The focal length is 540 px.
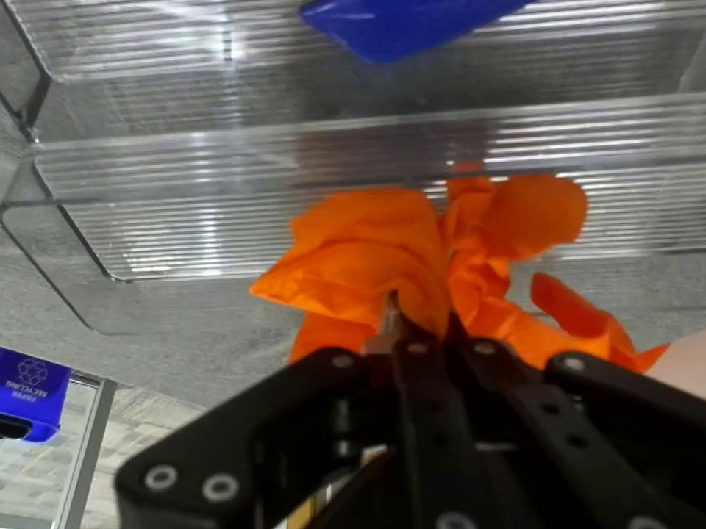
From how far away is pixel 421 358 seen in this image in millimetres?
123

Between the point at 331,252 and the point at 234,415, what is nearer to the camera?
the point at 234,415

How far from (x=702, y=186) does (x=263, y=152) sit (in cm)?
15.3

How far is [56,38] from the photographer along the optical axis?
180 millimetres

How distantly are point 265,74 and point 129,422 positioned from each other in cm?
227.0

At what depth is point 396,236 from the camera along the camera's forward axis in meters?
0.157

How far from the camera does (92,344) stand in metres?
0.409

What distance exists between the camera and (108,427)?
2185 millimetres

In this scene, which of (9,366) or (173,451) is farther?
(9,366)

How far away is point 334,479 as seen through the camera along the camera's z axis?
0.384ft

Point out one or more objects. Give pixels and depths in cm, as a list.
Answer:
- orange tissue (370, 249): 15.7 cm

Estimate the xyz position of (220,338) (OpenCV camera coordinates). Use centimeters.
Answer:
(-10.1, 5.7, 40.9)

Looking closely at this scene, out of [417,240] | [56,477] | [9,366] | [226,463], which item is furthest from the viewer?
[56,477]

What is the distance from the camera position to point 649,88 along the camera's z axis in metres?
0.194

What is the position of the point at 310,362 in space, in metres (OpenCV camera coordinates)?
(-0.009, 0.022, 0.118)

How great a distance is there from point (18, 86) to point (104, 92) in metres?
0.028

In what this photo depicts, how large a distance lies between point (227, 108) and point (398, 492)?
157mm

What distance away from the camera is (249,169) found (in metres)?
0.192
